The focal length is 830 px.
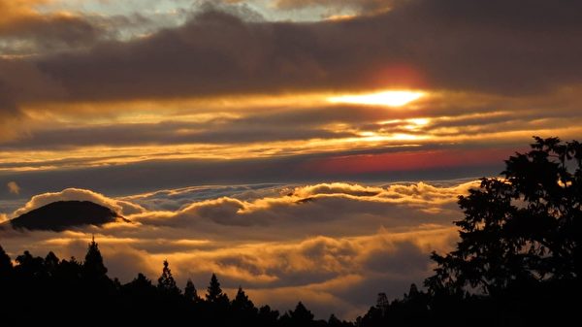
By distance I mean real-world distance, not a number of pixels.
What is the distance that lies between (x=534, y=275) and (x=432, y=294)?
228 inches

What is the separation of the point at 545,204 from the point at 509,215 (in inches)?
70.2

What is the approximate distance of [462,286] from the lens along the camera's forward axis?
131 ft

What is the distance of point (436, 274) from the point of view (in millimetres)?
40094

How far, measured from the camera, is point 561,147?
124 ft

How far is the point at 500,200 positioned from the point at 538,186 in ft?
6.64

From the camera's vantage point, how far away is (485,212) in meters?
39.6

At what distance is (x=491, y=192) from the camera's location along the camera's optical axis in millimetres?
39344

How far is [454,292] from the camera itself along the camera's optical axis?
1601 inches

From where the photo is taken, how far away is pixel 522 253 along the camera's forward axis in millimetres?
37562

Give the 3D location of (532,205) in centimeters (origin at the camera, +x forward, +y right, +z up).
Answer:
(3788, 1102, -191)

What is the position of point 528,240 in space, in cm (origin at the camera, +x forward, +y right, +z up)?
(3766, 1078, -348)

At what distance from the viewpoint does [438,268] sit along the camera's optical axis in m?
40.1

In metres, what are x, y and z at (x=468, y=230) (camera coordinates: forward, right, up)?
(40.09, 8.62, -3.24)

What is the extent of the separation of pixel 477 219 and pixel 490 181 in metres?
1.98

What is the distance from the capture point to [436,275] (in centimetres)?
4016

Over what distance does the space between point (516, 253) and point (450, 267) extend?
3518 millimetres
